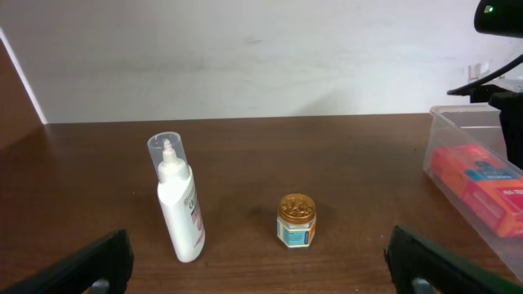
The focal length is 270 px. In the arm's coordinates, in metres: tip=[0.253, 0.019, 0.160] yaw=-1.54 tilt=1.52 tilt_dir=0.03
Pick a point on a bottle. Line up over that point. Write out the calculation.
Bottle: at (176, 190)
Where the gripper would land: below the picture
Gap right in the picture ≈ -0.079 m
Gap up in the picture ≈ 0.123 m
Picture right, in the arm's axes = (cos(yaw), sin(yaw)) = (cos(-1.54), sin(-1.54)) = (0.031, -1.000)
Picture up, in the arm's axes = (-sin(yaw), cos(yaw)) = (1.000, 0.031)
Move = gap right × picture right + gap up × picture up = -0.079 × (0.031, -1.000) + 0.123 × (1.000, 0.031) = (0.121, 0.083) m
Goal = tip + move = (0.253, 0.019) + (0.121, 0.083) = (0.374, 0.102) m
Length of the move = √(0.121² + 0.083²) = 0.147 m
Lined up already (within 0.02 m)? 0.147 ≥ 0.02, so no
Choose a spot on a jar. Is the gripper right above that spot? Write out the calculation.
Jar: at (297, 211)
Where the gripper would land: below the picture
Gap right in the picture ≈ 0.034 m
Gap up in the picture ≈ 0.147 m
Picture right, in the arm's axes = (cos(yaw), sin(yaw)) = (cos(-1.54), sin(-1.54)) = (0.031, -1.000)
Picture up, in the arm's axes = (-sin(yaw), cos(yaw)) = (1.000, 0.031)
Move = gap right × picture right + gap up × picture up = 0.034 × (0.031, -1.000) + 0.147 × (1.000, 0.031) = (0.148, -0.029) m
Goal = tip + move = (0.253, 0.019) + (0.148, -0.029) = (0.401, -0.010) m
Length of the move = √(0.148² + (-0.029)²) = 0.151 m
Lined up (within 0.02 m)? 0.151 ≥ 0.02, so no
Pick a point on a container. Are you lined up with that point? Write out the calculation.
Container: at (467, 167)
Where the gripper would land: below the picture
Gap right in the picture ≈ 0.245 m
Gap up in the picture ≈ 0.201 m
Picture right, in the arm's axes = (cos(yaw), sin(yaw)) = (cos(-1.54), sin(-1.54)) = (0.031, -1.000)
Picture up, in the arm's axes = (-sin(yaw), cos(yaw)) = (1.000, 0.031)
Move = gap right × picture right + gap up × picture up = 0.245 × (0.031, -1.000) + 0.201 × (1.000, 0.031) = (0.209, -0.239) m
Goal = tip + move = (0.253, 0.019) + (0.209, -0.239) = (0.462, -0.220) m
Length of the move = √(0.209² + (-0.239)²) = 0.317 m
Lined up (within 0.02 m)? 0.317 ≥ 0.02, so no
